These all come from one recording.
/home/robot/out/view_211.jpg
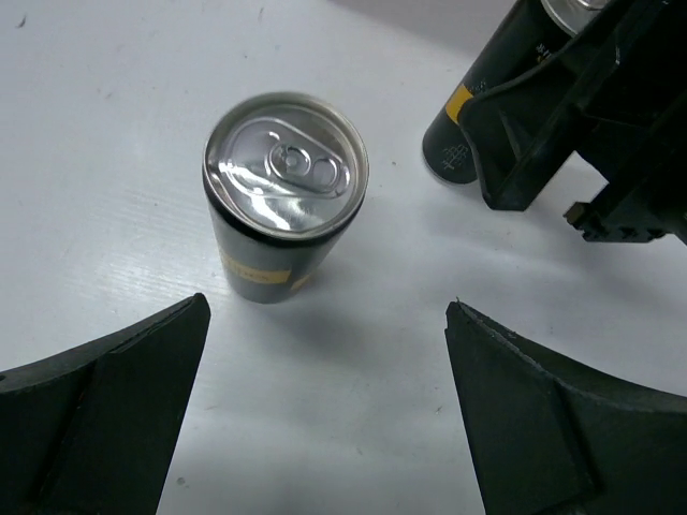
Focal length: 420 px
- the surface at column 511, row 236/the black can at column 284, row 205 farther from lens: The surface at column 511, row 236.
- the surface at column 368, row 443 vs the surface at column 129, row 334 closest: The surface at column 129, row 334.
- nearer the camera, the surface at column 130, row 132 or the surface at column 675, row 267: The surface at column 130, row 132.
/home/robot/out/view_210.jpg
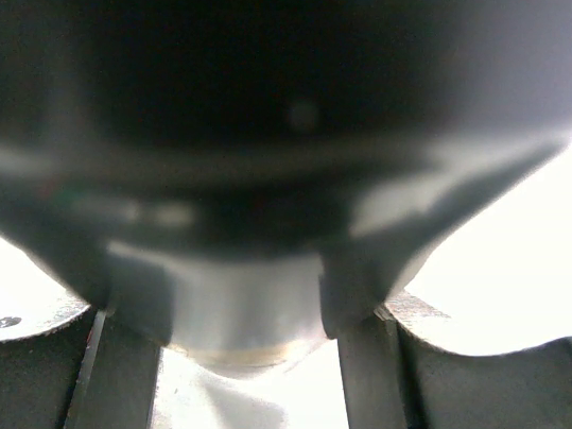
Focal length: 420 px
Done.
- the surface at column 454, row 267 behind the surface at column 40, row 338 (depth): 0.151 m.
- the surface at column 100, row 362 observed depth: 0.031 m.
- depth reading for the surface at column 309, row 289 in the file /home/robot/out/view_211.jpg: 0.280 m.
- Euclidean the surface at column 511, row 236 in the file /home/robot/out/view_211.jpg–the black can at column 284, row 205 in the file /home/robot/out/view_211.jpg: 0.243 m.
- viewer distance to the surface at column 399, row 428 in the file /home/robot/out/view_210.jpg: 0.030 m.
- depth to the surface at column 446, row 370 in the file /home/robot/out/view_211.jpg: 0.285 m.
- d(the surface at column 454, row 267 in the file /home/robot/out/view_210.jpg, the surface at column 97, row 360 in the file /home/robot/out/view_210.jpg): 0.176 m.
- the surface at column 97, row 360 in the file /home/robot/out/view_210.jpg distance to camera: 0.031 m.
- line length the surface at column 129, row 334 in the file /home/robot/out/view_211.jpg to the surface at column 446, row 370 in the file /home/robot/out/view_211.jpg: 0.225 m.
